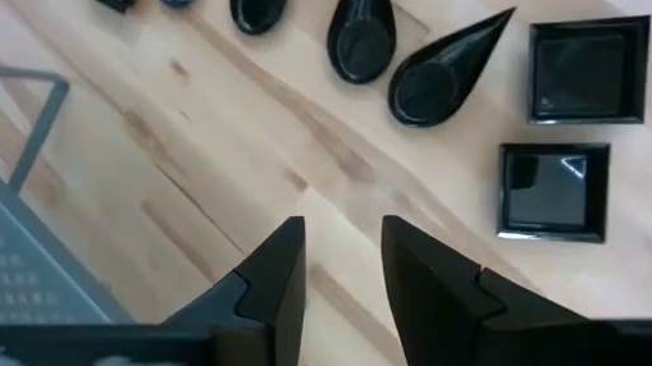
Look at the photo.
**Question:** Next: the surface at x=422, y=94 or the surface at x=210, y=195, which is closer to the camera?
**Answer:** The surface at x=422, y=94

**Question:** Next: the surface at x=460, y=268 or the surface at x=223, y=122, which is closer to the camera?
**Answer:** The surface at x=460, y=268

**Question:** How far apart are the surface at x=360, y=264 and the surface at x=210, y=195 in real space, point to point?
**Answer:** Roughly 5.6 inches

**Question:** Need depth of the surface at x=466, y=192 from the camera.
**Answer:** Roughly 11.6 inches

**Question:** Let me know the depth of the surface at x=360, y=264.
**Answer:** Roughly 12.8 inches

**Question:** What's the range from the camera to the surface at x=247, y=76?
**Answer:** Roughly 13.2 inches

